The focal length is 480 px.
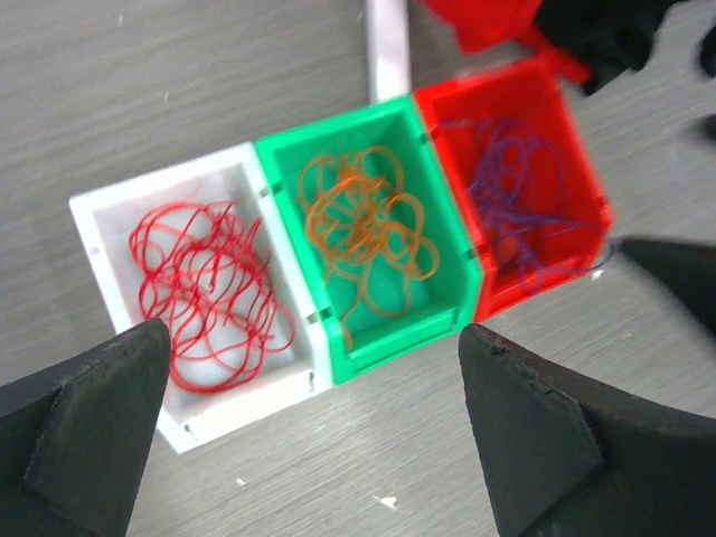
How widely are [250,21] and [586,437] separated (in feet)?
1.388

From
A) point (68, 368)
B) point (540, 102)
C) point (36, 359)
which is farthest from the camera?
point (540, 102)

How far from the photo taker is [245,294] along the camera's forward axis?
0.379 m

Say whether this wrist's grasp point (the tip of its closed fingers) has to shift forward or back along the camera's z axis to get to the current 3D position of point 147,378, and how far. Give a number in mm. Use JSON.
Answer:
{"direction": "back", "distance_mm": 24}

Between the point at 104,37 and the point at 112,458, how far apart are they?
0.383m

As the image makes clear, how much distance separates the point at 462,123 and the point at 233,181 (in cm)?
22.4

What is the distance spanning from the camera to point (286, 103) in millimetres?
407

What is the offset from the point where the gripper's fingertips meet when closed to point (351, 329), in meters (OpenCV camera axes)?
(0.008, 0.031, 0.246)

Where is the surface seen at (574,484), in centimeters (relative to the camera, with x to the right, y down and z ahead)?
(3.7, 3.7, 8.4)

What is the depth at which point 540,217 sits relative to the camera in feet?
1.398

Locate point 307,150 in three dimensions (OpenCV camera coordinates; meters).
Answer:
(-0.037, -0.085, 0.346)

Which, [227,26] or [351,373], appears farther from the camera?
[227,26]

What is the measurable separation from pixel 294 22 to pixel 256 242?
0.199 metres

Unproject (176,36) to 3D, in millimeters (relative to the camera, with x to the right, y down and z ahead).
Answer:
(-151, -192, 388)

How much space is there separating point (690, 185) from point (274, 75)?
1.388ft

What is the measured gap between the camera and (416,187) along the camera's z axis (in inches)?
14.45

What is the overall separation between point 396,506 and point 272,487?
0.340ft

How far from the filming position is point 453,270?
1.198 feet

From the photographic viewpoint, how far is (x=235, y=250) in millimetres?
372

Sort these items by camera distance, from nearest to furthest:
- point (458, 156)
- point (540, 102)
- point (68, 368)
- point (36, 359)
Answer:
point (68, 368)
point (36, 359)
point (540, 102)
point (458, 156)

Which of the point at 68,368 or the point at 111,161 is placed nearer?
the point at 68,368

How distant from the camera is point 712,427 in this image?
67mm

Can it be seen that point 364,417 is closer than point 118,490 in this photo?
No

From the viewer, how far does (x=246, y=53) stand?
1.319 feet

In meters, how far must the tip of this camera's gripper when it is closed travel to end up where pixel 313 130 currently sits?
0.212

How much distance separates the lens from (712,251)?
22.0 centimetres

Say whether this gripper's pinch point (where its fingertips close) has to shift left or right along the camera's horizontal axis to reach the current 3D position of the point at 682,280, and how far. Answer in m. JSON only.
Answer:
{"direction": "right", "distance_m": 0.165}
